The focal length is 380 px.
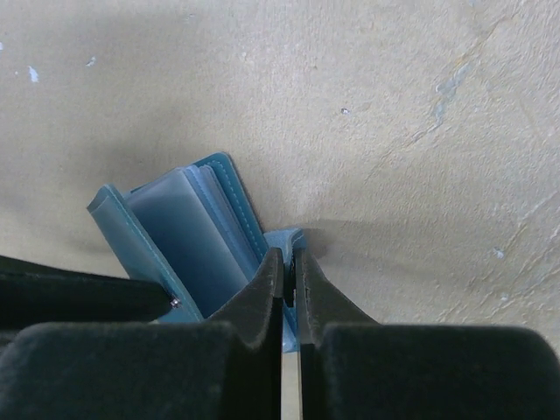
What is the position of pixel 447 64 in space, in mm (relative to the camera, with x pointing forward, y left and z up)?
(126, -56, 49)

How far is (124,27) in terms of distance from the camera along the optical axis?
162 millimetres

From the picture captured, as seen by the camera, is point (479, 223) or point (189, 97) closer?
point (479, 223)

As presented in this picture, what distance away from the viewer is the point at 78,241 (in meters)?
0.218

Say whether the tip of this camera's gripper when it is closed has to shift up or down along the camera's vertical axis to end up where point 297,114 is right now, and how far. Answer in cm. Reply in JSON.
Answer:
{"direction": "up", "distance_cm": 5.5}

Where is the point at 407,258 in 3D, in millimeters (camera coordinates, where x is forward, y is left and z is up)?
(154, -52, -20)

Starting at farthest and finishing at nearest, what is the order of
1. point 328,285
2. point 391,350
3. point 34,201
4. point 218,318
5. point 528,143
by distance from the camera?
point 34,201
point 528,143
point 328,285
point 218,318
point 391,350

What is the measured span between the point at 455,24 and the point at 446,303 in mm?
105

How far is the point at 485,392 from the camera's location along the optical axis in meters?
0.029

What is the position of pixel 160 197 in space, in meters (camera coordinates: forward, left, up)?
(0.162, 0.050, 0.005)

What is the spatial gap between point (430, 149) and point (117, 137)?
5.53 inches

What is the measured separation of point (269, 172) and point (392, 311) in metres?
0.081

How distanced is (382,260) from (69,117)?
163 millimetres

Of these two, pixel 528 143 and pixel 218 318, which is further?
pixel 528 143

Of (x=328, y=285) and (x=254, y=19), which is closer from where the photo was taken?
(x=328, y=285)

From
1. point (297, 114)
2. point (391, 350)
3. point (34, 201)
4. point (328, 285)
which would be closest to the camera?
point (391, 350)

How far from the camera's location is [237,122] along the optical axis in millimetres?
159

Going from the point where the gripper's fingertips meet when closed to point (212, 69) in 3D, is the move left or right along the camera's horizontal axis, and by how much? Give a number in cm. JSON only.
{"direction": "left", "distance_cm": 3.1}

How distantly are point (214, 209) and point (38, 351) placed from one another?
13.0 centimetres

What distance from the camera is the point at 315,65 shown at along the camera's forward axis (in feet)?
0.461

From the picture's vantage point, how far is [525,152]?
0.126m

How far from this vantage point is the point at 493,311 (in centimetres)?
14.9

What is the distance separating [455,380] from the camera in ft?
0.099

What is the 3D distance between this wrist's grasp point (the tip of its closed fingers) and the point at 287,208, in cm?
2.4

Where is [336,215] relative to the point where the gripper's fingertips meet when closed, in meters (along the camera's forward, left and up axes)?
(0.009, -0.020, 0.015)

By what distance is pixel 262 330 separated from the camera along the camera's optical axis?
73 millimetres

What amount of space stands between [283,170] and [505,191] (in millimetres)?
84
